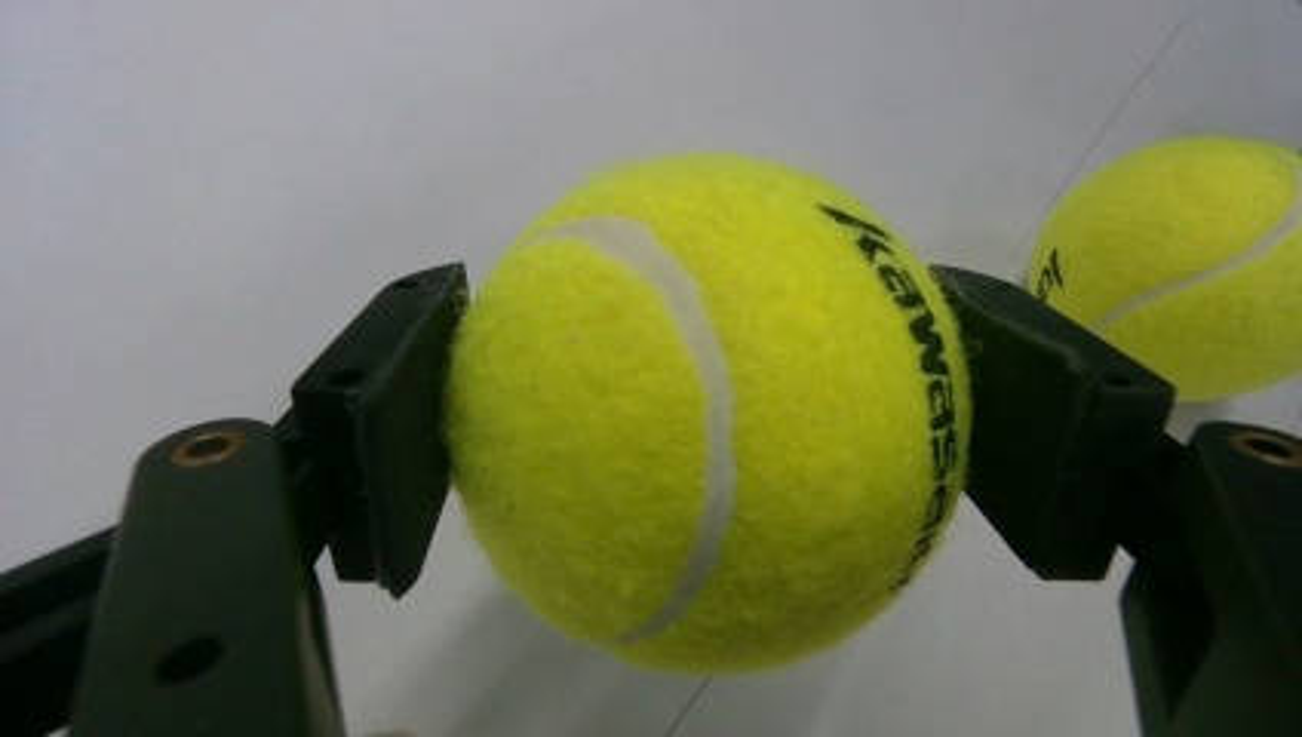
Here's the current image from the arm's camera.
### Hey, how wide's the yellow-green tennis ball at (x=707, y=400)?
Just about 64 millimetres.

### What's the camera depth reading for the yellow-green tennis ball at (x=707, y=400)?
I'd estimate 72 millimetres.

